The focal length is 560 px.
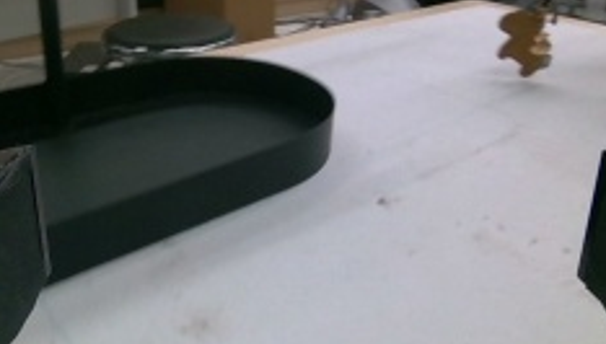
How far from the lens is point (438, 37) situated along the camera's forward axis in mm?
600

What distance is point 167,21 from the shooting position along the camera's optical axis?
53.73 inches

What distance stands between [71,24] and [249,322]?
196.4 centimetres

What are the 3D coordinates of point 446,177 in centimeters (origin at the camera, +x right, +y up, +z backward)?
(8.2, -0.2, -33.3)

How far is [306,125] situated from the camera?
1.229ft

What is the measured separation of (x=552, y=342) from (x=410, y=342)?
0.06 m

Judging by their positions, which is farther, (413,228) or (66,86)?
(66,86)

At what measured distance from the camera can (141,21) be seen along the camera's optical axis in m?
1.35

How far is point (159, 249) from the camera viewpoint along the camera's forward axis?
0.26m

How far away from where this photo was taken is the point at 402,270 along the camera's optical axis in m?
0.26

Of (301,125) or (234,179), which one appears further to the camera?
(301,125)

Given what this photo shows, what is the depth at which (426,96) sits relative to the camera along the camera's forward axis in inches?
17.54

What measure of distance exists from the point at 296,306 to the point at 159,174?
12.8 centimetres

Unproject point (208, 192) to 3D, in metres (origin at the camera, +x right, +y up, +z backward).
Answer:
(-0.045, -0.010, -0.265)

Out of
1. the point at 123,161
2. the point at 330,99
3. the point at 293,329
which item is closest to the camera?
the point at 293,329

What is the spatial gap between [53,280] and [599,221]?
0.667 feet

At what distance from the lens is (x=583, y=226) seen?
0.30 meters

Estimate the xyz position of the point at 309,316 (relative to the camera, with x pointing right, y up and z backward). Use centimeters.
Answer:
(0.2, -5.7, -22.5)

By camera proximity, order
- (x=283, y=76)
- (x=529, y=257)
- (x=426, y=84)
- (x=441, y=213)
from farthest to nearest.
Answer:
(x=426, y=84) > (x=283, y=76) > (x=441, y=213) > (x=529, y=257)

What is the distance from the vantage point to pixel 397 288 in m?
0.24

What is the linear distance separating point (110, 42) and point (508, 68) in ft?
3.08

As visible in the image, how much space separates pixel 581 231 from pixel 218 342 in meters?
0.19
